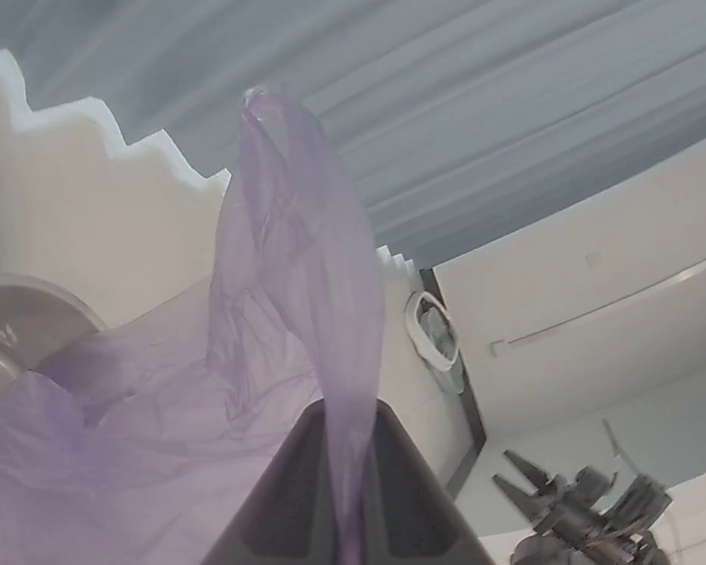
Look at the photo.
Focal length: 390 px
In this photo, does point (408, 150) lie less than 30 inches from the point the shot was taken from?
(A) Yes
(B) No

B

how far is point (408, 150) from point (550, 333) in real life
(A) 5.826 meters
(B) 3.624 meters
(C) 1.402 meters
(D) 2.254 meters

C

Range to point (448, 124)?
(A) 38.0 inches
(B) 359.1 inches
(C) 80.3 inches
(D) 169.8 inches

A

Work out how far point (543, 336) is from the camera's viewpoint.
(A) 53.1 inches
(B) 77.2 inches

B

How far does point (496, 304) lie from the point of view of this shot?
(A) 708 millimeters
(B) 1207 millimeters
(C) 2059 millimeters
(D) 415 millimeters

C

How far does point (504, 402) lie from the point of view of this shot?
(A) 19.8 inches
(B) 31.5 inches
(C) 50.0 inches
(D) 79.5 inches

D

